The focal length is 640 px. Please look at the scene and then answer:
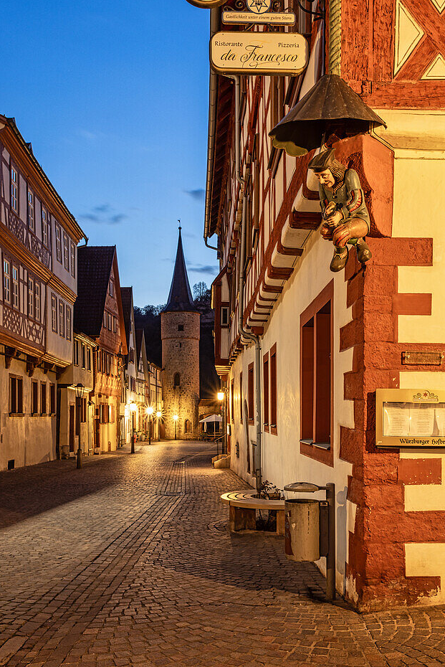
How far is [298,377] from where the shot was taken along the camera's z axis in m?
8.29

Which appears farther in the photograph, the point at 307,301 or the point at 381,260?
the point at 307,301

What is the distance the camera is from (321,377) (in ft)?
23.3

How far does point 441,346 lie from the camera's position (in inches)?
192

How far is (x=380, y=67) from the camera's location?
495 centimetres

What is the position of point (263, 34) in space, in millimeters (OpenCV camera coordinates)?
(328, -2396, 5132)

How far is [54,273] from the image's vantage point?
24.8m

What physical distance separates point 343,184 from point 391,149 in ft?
1.97

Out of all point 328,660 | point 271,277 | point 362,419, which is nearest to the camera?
point 328,660

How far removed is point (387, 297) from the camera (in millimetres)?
4836

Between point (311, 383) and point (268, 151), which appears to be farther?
point (268, 151)

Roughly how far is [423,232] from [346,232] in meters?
0.79

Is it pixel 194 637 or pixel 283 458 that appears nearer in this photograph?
pixel 194 637

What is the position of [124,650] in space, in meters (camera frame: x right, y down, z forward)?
(-0.65, 2.10, 4.27)

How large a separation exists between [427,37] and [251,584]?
483cm

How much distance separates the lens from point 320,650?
4.05 m

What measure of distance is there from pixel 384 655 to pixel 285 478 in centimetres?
551

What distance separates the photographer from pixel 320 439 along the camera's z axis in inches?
279

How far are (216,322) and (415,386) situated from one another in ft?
62.5

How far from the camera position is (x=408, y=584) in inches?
184

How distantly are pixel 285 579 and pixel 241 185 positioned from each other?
10333 millimetres

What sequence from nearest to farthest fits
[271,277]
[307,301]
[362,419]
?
[362,419] < [307,301] < [271,277]

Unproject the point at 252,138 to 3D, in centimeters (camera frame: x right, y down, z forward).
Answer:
(58, -377, 1242)
